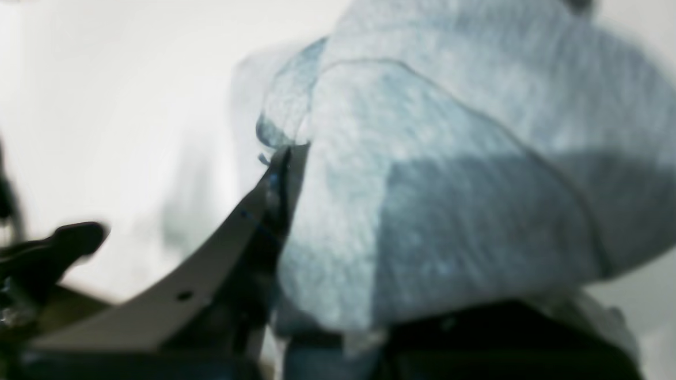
1. Ranking the spot at pixel column 661, row 14 and the spot at pixel column 84, row 6 by distance from the camera, which comes out farther?
the spot at pixel column 84, row 6
2. Which is nearer to the camera, would you say: the spot at pixel column 42, row 210 or the spot at pixel column 82, row 75?
The spot at pixel column 82, row 75.
3. Which one is more in the foreground, the spot at pixel column 54, row 2 or the spot at pixel column 178, row 60?
The spot at pixel column 178, row 60 is nearer.
4. Not the pixel distance, the real one: how far is the spot at pixel column 149, row 64 from the spot at pixel column 84, row 6? Round it.
4 inches or so.
5. Checking: how far is the spot at pixel column 149, row 64 from my camera right now? Round it.
Its depth is about 11 inches.
6. how far is it the spot at pixel column 661, row 14 to the spot at pixel column 54, row 2
Round it.
Roughly 20 inches in a straight line.
